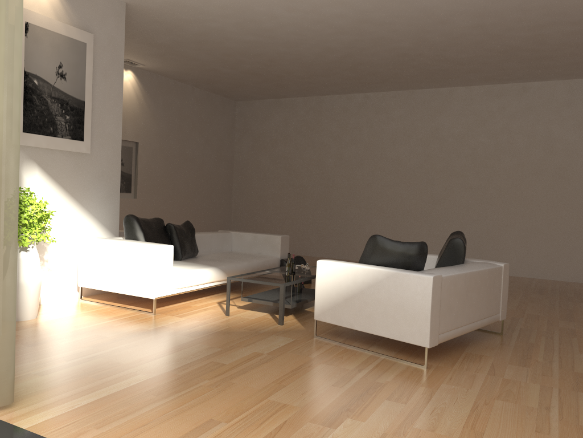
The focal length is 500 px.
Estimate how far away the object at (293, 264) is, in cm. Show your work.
Opposite edges: (293, 254), (294, 274)
True size ≈ 24.2 cm
Size in the image = √((294 − 293)² + (274 − 254)²) = 20 px
Depth = focal length × true size / size in the image = 500 × 24.2 / 20 = 605.0 cm
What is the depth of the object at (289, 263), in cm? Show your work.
Opposite edges: (290, 253), (289, 276)
True size ≈ 26.9 cm
Size in the image = √((290 − 289)² + (276 − 253)²) = 23 px
Depth = focal length × true size / size in the image = 500 × 26.9 / 23 = 584.8 cm
